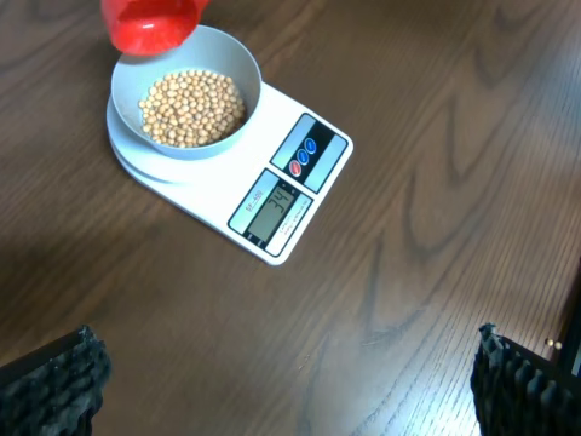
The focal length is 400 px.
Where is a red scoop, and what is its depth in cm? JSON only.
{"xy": [151, 24], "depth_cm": 28.0}
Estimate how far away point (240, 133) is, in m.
0.316
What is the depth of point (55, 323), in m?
0.328
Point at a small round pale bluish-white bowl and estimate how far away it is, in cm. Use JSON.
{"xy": [211, 50], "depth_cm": 35.1}
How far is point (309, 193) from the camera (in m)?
0.376
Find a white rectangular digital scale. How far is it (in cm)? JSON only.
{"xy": [251, 191], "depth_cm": 36.2}
